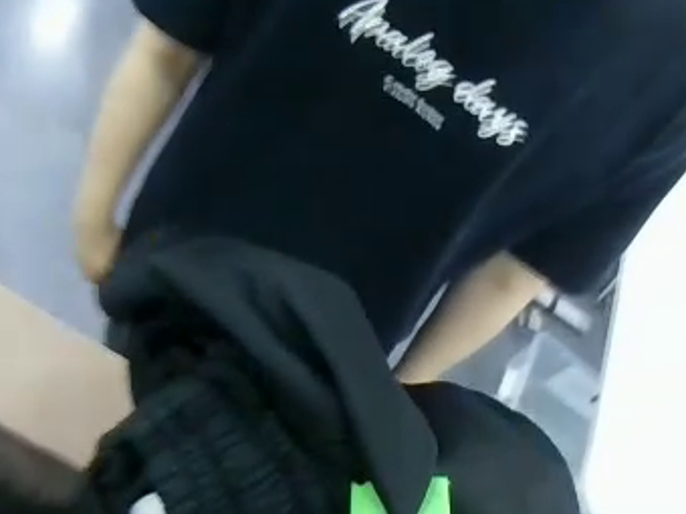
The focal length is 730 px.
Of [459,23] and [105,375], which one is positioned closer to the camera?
[459,23]

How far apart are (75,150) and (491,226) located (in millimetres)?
1486

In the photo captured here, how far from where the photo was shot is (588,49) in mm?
470

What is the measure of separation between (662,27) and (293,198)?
325mm

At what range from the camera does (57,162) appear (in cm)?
177.1

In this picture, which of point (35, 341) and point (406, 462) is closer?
point (406, 462)

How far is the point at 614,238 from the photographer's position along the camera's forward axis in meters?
0.609

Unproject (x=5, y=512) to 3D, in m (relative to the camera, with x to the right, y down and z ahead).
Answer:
(-0.262, 0.184, 0.495)

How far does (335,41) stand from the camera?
52.0cm

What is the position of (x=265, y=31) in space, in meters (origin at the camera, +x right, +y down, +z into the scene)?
(-0.061, -0.172, 0.541)

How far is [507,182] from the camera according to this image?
551 millimetres

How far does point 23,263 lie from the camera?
1602 millimetres

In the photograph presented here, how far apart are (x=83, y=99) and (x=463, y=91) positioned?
1.622 metres

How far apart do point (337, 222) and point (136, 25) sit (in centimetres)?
174.0

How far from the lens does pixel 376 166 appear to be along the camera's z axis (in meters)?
0.572

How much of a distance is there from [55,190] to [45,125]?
20.3 cm

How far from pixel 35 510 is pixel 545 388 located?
5.912 feet

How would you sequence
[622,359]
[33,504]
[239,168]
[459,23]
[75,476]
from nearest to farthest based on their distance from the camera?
[459,23], [33,504], [75,476], [239,168], [622,359]

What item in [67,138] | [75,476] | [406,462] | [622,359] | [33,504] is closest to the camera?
[406,462]

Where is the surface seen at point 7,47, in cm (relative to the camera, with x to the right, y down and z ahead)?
(-94.3, -59.8, 186.2)

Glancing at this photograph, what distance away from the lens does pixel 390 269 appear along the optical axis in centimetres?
63.3

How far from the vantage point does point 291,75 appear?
0.553 m

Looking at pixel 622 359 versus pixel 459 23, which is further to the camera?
pixel 622 359
